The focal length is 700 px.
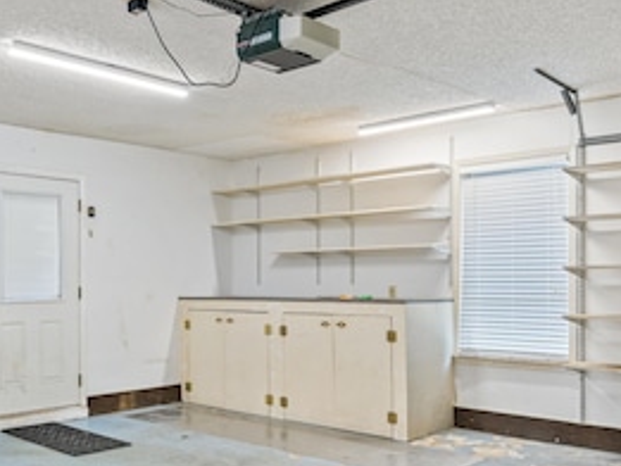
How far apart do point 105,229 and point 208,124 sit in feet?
4.99

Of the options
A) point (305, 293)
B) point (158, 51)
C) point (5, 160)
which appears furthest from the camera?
point (305, 293)

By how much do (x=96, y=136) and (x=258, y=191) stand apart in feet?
5.75

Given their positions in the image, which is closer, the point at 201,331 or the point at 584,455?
the point at 584,455

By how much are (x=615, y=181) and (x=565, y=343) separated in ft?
4.10

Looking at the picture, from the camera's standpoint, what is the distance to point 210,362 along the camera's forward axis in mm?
6747

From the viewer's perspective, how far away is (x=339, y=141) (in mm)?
6860

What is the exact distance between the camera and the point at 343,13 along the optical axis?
367 cm

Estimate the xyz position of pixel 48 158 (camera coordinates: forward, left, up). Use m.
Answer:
(6.20, 2.35, 0.65)

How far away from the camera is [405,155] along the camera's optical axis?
6.46 meters

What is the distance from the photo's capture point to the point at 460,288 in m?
6.02

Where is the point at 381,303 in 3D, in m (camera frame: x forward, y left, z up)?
(5.54, -0.55, -0.58)

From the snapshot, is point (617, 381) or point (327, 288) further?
point (327, 288)

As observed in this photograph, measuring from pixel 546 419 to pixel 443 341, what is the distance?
997mm

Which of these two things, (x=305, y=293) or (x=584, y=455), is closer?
(x=584, y=455)

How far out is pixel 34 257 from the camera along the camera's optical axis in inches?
237

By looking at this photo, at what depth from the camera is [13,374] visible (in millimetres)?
5737

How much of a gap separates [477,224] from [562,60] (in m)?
1.78

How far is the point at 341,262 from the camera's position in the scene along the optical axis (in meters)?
6.84

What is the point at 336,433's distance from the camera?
559 cm

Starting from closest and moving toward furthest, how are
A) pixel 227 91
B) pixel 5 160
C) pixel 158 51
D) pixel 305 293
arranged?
pixel 158 51
pixel 227 91
pixel 5 160
pixel 305 293

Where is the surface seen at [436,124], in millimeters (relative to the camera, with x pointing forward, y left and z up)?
(6144, -1048, 886)

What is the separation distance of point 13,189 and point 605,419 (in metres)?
5.10
